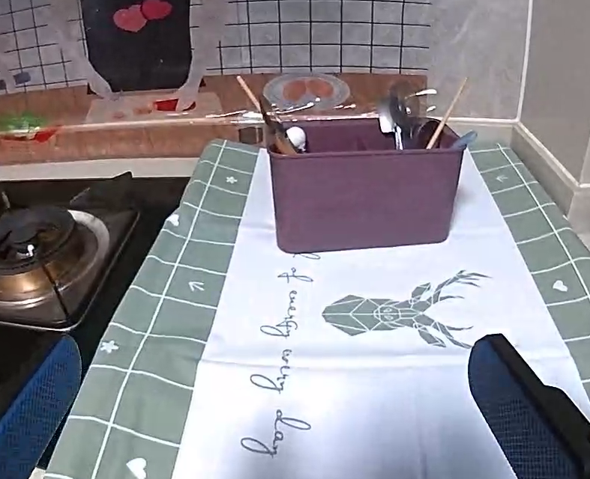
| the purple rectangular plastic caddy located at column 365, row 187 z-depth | 17 in. |
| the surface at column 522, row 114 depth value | 24 in. |
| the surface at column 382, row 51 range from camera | 22 in. |
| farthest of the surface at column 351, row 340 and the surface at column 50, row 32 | The surface at column 50, row 32. |
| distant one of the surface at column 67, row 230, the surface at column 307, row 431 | The surface at column 67, row 230. |
